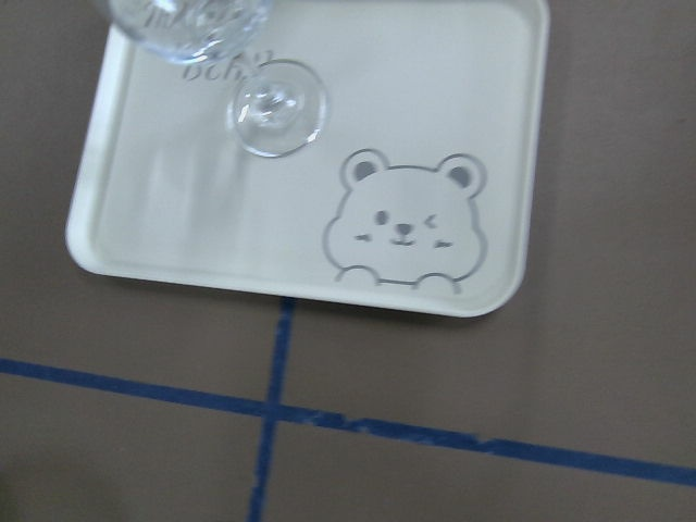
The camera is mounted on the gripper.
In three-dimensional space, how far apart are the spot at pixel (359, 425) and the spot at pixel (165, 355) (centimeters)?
About 14.3 centimetres
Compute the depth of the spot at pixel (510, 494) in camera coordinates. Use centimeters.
About 30.0 centimetres
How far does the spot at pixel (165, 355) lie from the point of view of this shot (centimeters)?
About 35.0 centimetres
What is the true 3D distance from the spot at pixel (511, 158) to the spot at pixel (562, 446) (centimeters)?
About 18.1 centimetres
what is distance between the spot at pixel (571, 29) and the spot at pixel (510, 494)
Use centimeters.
About 30.2 centimetres
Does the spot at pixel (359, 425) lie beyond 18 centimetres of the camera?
Yep
